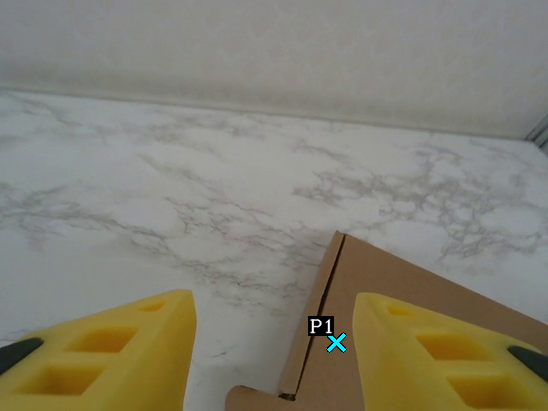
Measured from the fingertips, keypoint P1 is 19.0 cm away.
